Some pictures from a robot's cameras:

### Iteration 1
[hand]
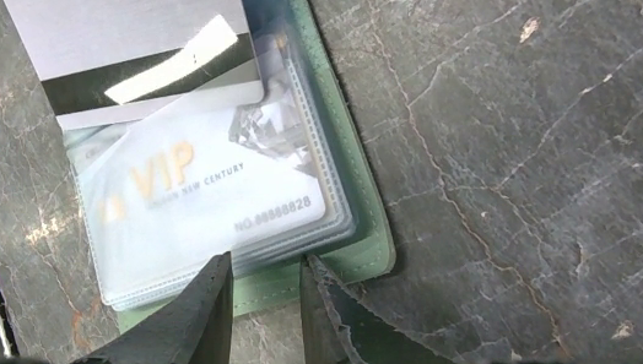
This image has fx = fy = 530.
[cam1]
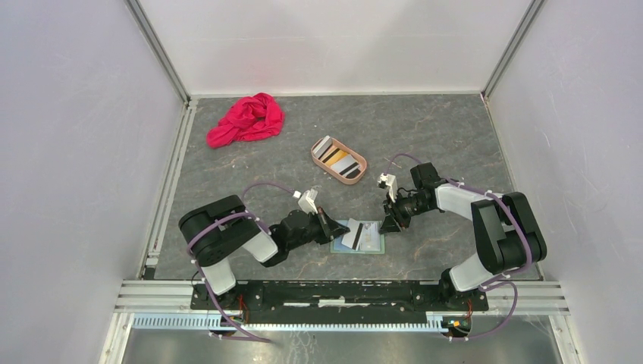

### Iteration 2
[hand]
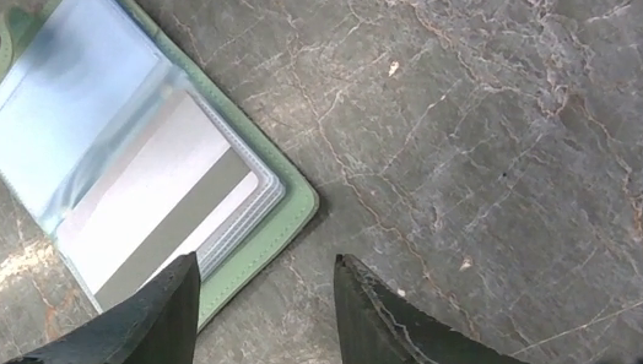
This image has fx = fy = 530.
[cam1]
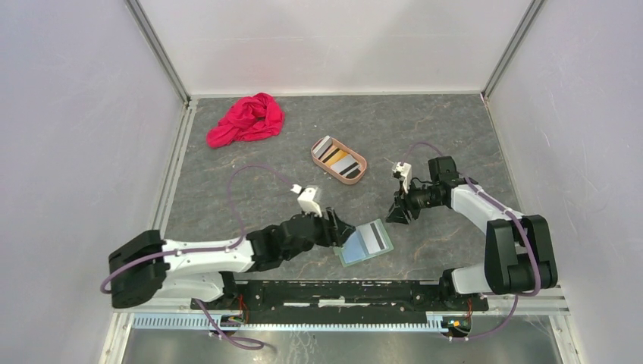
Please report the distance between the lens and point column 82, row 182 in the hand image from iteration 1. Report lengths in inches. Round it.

approximately 7 inches

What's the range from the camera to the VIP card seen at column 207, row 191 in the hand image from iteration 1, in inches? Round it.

approximately 6 inches

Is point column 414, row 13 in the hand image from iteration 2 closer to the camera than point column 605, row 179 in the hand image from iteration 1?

no

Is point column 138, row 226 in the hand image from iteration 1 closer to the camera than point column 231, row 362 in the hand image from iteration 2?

yes

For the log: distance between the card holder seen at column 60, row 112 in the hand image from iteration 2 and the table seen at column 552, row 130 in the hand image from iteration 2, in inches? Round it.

approximately 8 inches

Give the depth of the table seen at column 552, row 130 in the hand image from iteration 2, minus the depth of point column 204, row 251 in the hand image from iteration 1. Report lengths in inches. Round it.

1 inch

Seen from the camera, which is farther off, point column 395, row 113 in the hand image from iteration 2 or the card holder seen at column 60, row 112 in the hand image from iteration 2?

the card holder seen at column 60, row 112 in the hand image from iteration 2

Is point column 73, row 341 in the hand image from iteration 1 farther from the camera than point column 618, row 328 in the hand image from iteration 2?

yes

